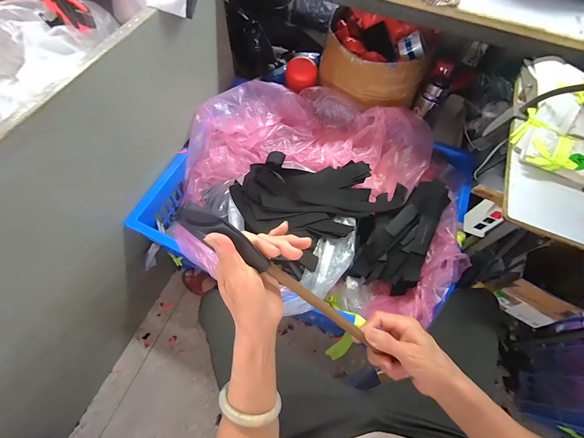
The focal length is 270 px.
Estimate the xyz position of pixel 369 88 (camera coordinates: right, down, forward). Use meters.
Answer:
(0.237, -0.398, 0.833)

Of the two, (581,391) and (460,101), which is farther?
(460,101)

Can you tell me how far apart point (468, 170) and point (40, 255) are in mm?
1262

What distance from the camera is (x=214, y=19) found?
2.371 feet

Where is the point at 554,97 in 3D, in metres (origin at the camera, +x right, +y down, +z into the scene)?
(0.494, -0.229, 0.514)

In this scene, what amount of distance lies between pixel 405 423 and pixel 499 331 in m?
0.831

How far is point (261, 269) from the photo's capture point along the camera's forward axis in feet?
0.942

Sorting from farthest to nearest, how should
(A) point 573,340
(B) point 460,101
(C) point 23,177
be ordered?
(B) point 460,101
(A) point 573,340
(C) point 23,177

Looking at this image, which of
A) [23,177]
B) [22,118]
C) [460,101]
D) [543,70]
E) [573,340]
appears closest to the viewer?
[22,118]

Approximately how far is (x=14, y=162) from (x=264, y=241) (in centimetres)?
76.6

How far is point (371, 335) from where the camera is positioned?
338mm

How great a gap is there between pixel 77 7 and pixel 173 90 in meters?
0.233

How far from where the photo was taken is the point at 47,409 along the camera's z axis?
713mm

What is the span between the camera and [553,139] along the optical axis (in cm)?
47.3

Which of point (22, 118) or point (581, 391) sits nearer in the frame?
point (22, 118)

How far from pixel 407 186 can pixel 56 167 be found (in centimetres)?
100.9

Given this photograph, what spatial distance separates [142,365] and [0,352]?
372mm

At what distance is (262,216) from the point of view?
0.716 metres

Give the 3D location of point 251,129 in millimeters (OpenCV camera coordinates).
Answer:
(-129, -285, 867)

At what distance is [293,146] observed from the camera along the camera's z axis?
2.861ft

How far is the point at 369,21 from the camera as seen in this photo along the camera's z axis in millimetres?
838

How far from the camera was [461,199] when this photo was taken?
772 mm
